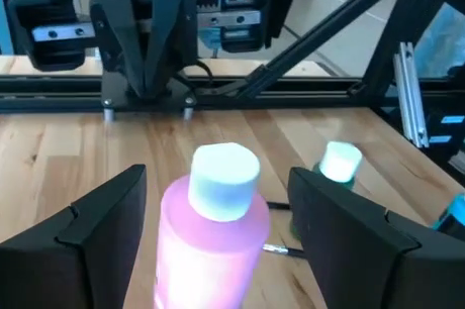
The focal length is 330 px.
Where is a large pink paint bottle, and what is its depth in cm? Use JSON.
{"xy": [208, 223], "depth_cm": 13.1}
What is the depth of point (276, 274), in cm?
27.2
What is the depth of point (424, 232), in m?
0.063
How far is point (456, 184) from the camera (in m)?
0.392
